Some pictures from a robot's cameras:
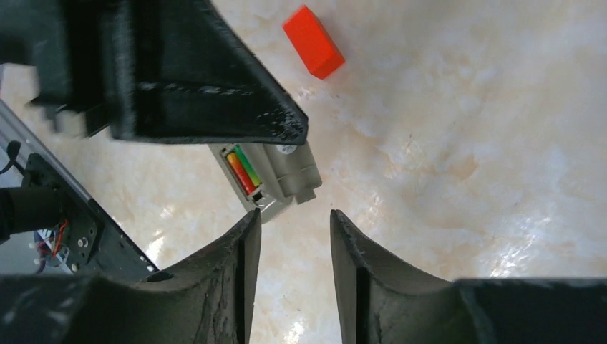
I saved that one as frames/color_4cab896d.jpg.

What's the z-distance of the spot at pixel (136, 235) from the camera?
38.8 centimetres.
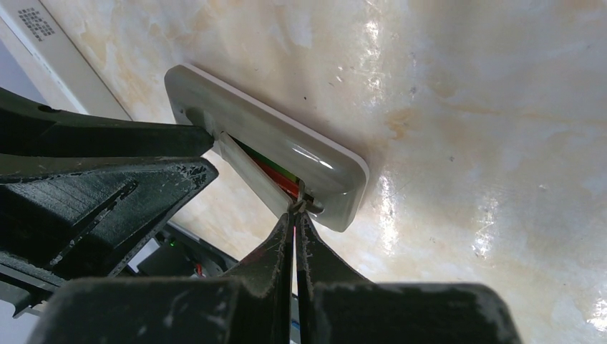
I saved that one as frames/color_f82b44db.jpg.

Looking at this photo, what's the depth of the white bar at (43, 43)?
26.4 centimetres.
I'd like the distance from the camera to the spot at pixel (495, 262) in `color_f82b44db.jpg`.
13.2 centimetres.
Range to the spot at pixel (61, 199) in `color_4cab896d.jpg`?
43.9 centimetres.
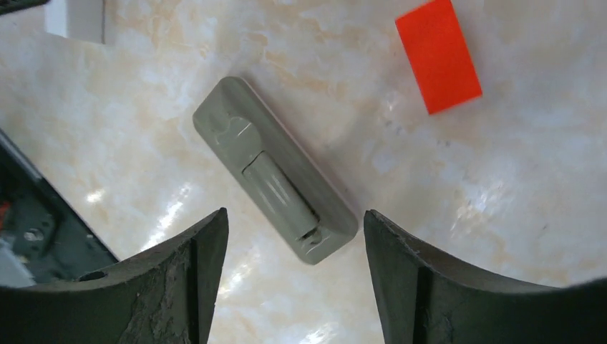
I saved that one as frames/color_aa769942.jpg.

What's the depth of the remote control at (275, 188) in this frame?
19.3 centimetres.
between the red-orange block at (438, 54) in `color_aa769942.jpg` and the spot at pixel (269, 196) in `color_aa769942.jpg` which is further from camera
The spot at pixel (269, 196) in `color_aa769942.jpg`.
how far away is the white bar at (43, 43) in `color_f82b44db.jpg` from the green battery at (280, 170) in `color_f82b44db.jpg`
26.4 centimetres.
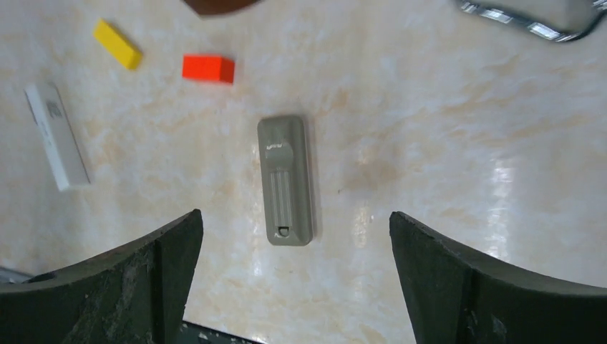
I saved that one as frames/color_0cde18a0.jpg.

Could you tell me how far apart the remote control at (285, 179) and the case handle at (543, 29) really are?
25.0 centimetres.
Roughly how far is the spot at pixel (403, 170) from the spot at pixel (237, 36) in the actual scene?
22.8 centimetres.
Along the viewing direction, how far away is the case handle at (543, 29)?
23.9 centimetres.
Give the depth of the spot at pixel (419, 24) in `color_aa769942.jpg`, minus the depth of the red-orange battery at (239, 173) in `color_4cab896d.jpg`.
-13.9 centimetres.
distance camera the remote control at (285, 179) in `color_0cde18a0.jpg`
31.7 centimetres.
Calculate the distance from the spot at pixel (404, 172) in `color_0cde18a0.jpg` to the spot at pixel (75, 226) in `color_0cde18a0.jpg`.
47.1 centimetres.
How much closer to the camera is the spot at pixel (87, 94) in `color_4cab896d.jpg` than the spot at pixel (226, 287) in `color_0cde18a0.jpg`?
26.0 centimetres.
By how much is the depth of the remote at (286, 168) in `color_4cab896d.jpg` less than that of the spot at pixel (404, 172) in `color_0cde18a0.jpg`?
12.1 centimetres.
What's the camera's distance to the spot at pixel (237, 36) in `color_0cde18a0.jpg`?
33.8 centimetres.
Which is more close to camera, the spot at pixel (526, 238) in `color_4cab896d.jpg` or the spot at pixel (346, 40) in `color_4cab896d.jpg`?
The spot at pixel (526, 238) in `color_4cab896d.jpg`.
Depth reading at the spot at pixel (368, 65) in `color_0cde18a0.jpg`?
29.3 centimetres.
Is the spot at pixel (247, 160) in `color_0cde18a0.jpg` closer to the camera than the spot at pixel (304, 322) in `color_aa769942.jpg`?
Nope.
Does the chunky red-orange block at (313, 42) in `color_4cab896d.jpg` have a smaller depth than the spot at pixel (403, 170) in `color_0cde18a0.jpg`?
Yep.
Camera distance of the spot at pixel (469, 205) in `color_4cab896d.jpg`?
22.1 centimetres.
